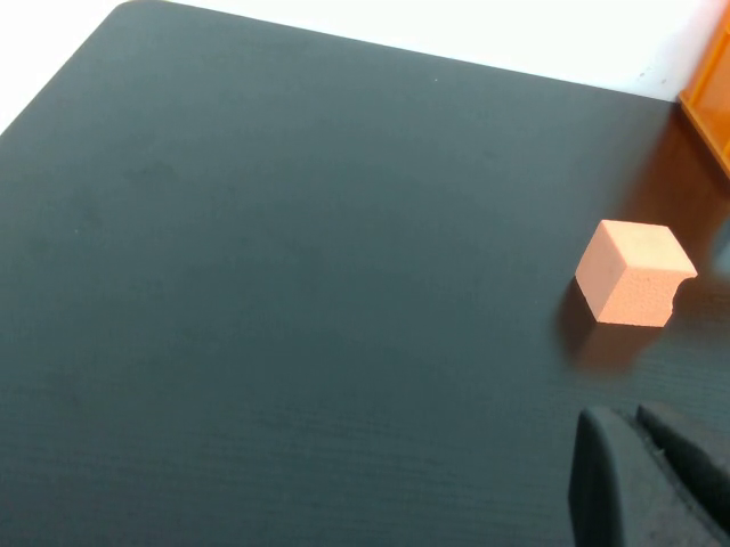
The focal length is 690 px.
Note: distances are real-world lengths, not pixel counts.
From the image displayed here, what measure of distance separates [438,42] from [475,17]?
34mm

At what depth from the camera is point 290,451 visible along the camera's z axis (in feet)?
0.830

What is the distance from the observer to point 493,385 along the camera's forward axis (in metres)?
0.294

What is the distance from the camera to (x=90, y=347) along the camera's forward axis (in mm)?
277

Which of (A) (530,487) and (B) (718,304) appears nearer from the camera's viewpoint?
(A) (530,487)

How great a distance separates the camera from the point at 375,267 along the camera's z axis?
1.130 feet

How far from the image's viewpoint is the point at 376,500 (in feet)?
0.798

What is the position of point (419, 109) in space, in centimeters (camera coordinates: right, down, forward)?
(4.1, -12.3, 48.9)

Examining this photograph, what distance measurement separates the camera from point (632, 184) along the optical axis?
1.497 ft

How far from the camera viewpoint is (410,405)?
0.279 meters

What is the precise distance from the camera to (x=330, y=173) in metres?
0.406

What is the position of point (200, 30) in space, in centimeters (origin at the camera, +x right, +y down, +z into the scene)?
(-12.3, -19.5, 53.3)

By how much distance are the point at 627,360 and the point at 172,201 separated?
0.781 ft

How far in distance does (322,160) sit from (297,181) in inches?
1.24

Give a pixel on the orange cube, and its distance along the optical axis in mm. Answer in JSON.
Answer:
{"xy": [634, 275], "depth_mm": 323}

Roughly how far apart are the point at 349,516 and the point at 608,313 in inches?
6.76

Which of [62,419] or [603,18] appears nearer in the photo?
[62,419]
